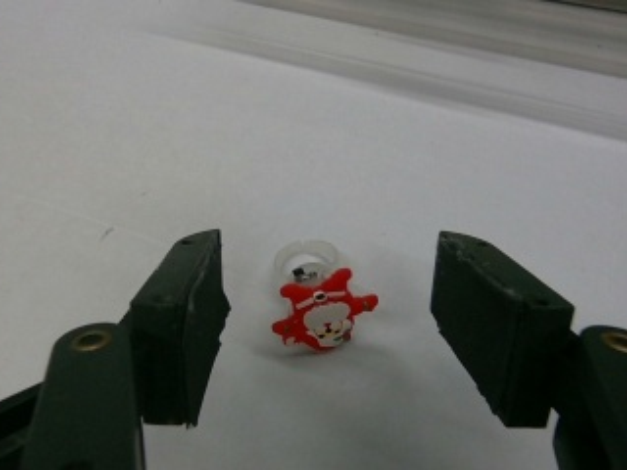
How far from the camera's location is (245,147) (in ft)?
0.53

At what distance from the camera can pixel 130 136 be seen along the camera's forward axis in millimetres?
164

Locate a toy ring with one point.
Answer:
(318, 302)

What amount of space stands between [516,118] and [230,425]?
15.5 centimetres

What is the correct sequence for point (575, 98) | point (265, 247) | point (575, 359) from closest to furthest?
point (575, 359) → point (265, 247) → point (575, 98)

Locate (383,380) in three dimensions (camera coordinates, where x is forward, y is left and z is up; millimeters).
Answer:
(116, -19, -39)

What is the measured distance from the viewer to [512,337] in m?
0.07

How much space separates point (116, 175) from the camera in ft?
0.50

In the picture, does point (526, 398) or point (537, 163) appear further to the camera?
point (537, 163)

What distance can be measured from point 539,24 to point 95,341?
0.24m

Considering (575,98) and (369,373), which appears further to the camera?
(575,98)

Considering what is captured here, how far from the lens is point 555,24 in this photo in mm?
212

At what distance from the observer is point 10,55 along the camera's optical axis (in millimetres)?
190

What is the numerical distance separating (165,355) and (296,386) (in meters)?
0.06

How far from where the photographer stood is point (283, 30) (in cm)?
20.5

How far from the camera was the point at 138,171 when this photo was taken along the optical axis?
0.15m

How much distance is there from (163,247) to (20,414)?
0.08 metres

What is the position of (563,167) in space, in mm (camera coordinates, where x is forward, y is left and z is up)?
(161, -92, 25)
